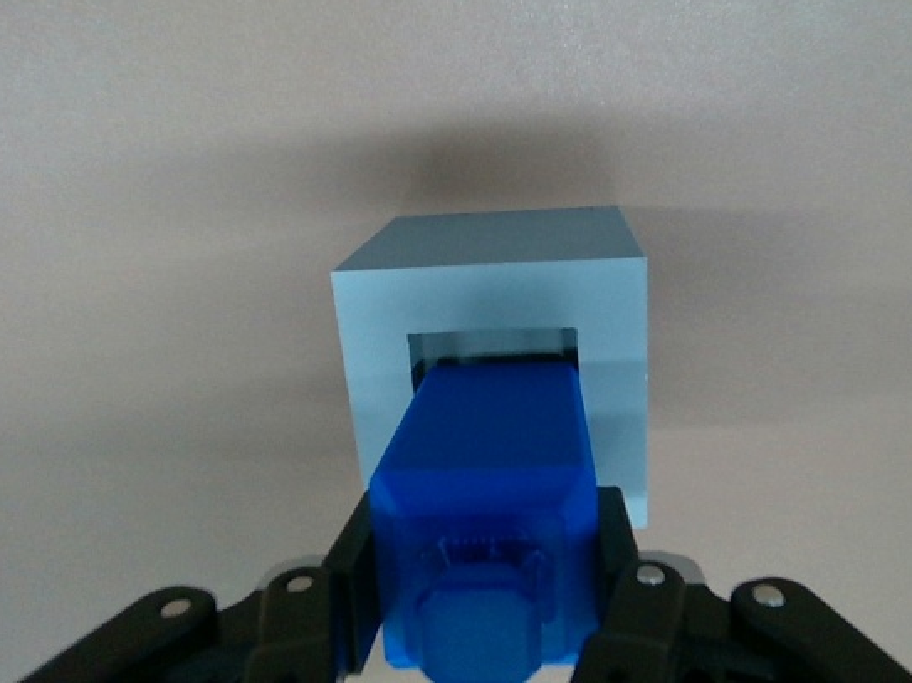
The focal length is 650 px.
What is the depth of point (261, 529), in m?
0.306
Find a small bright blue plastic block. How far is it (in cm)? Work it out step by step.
Pixel: (484, 485)
Opposite edges: (373, 527), (596, 519)
Span in the image = √((596 − 373)² + (527 − 519)²) = 223 px
Actual span ≈ 4.5 cm
Distance from the camera = focal length × actual span / span in the image = 650 × 4.5 / 223 = 13.1 cm
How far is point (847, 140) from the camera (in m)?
0.251
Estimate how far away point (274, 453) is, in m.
0.294
